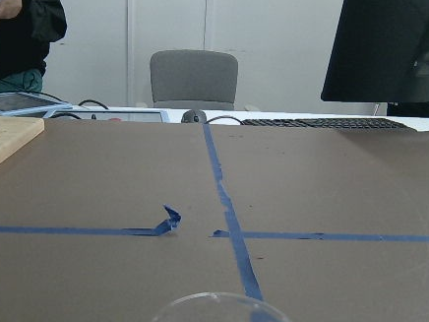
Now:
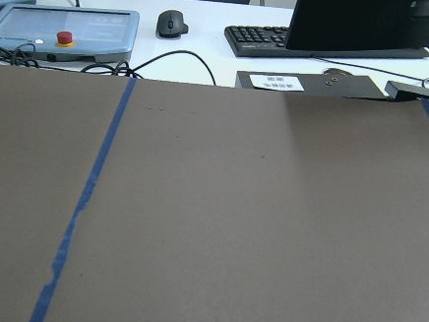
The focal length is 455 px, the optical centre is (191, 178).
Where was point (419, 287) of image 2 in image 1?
out of view
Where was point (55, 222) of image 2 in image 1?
[204, 184]
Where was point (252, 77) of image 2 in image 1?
hidden
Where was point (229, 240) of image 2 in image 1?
[357, 189]
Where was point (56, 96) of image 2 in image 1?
[149, 131]
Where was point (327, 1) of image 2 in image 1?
[354, 59]
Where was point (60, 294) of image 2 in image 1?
[242, 215]
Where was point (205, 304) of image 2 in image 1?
[367, 216]
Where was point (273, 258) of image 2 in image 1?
[400, 196]
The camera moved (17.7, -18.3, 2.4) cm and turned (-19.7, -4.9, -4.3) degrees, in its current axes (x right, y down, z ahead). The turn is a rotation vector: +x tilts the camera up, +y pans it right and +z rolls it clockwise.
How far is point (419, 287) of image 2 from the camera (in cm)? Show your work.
In image 1: out of view, so can't triangulate
Estimated depth ≈ 37.7 cm
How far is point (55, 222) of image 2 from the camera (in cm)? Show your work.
In image 1: (204, 184)
Lens distortion: small
Without the rotation = (204, 184) rotated by (19.7, 4.9, 4.3) degrees = (251, 24)
Shift in y = 24 − 222 = -198 px
Pixels from centre = 24 − 178 = -154 px
Depth = (focal length × move down − pixels from centre × move ahead) / shift = (455 × (-18.3) − (-154) × 2.4) / (-198) = (-8326.5 − (-369.6)) / (-198) = -7956.9 / (-198) = 40.2 cm
